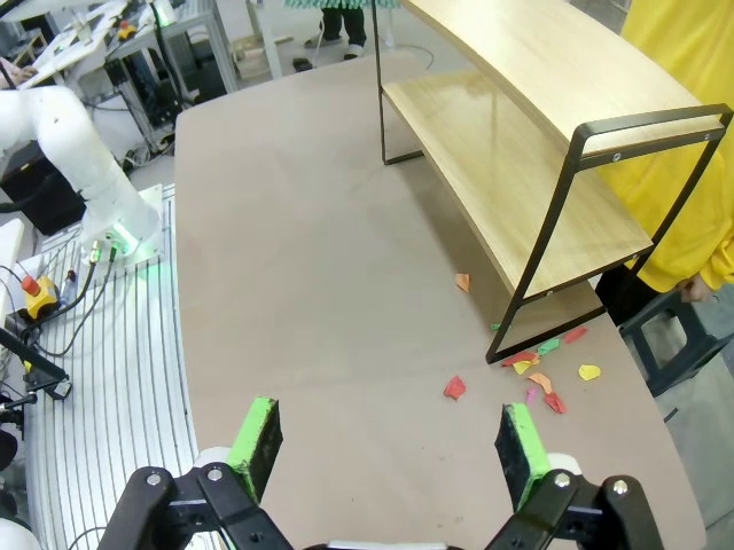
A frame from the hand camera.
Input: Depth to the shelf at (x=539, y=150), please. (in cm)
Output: approximately 48.3 centimeters
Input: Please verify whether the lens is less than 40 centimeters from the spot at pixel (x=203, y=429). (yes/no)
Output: no
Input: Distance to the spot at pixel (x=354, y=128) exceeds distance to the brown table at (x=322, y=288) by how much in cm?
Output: approximately 18.4 centimeters
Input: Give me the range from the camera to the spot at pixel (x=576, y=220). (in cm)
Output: approximately 42.2 centimeters
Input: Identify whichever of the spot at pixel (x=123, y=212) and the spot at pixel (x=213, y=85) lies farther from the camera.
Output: the spot at pixel (x=213, y=85)
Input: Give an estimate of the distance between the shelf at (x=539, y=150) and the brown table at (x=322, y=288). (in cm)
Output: approximately 35.5 centimeters
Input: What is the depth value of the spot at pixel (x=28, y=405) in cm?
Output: approximately 66.4 centimeters
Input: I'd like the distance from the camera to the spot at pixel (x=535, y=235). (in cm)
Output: approximately 41.5 centimeters
